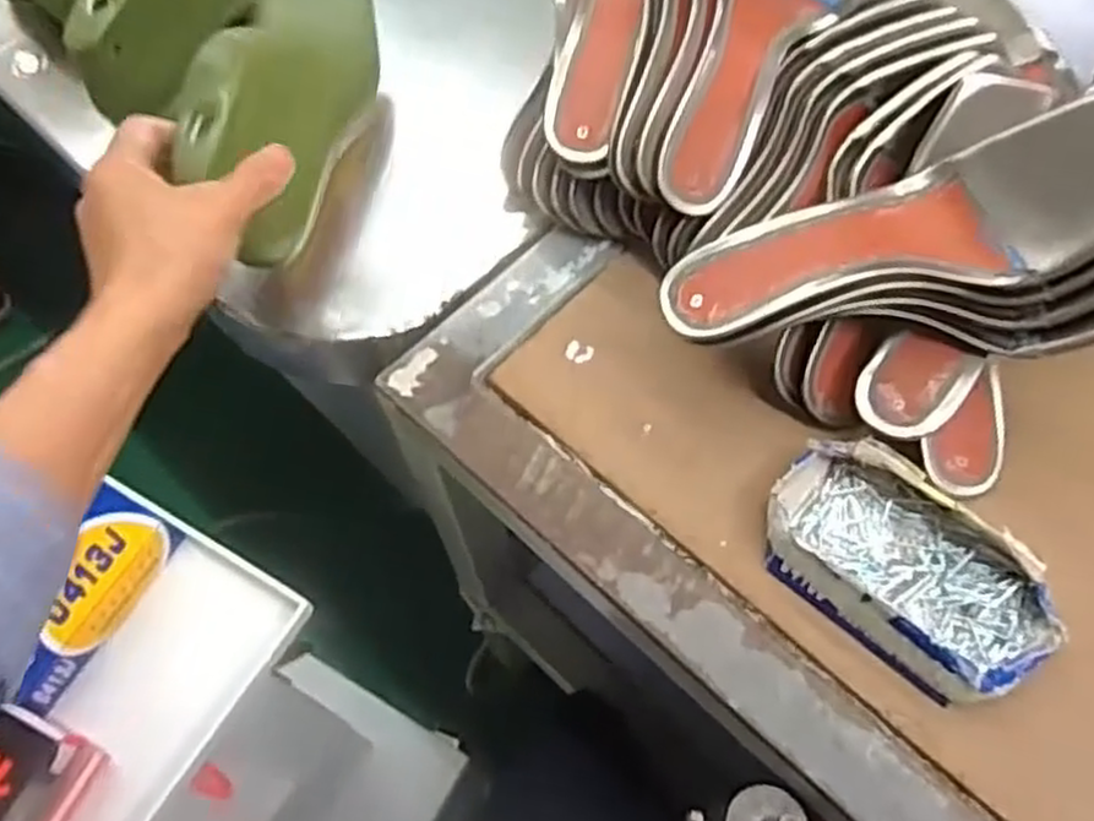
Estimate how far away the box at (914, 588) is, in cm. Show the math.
Edges: (786, 469), (1038, 669)
Real size ≈ 15.2 cm
Size in pixels = √((1038 - 786)² + (669 - 469)²) = 322 px
Focal length ≈ 870 px
Distance = focal length × real size / size in pixels = 870 × 15.2 / 322 = 41.1 cm
